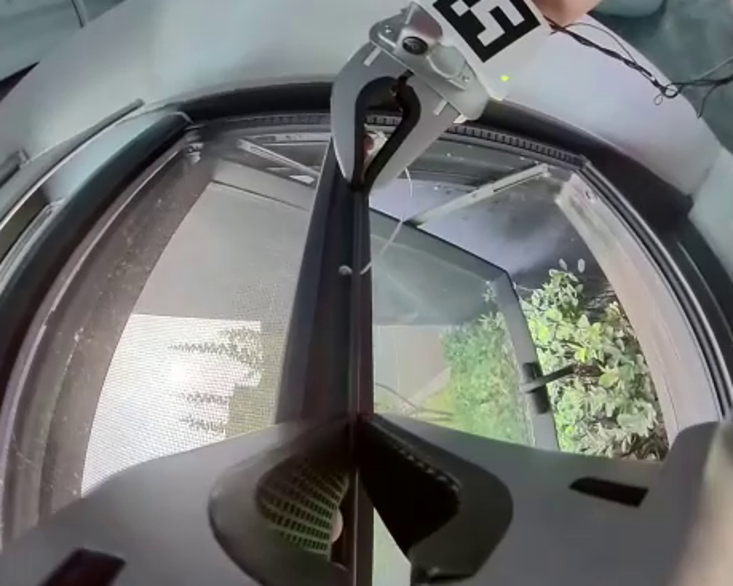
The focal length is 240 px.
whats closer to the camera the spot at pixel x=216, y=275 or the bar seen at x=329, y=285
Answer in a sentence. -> In the depth comparison of the spot at pixel x=216, y=275 and the bar seen at x=329, y=285, the closer one is the bar seen at x=329, y=285.
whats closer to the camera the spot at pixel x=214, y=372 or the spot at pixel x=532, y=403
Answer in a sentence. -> In the depth comparison of the spot at pixel x=214, y=372 and the spot at pixel x=532, y=403, the closer one is the spot at pixel x=214, y=372.
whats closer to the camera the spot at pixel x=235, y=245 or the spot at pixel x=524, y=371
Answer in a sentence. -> In the depth comparison of the spot at pixel x=235, y=245 and the spot at pixel x=524, y=371, the closer one is the spot at pixel x=235, y=245.
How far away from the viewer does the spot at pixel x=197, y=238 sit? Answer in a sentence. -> The distance between the lens and the spot at pixel x=197, y=238 is 320 millimetres.
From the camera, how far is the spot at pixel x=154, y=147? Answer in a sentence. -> The z-distance from the camera to the spot at pixel x=154, y=147 is 245 millimetres.
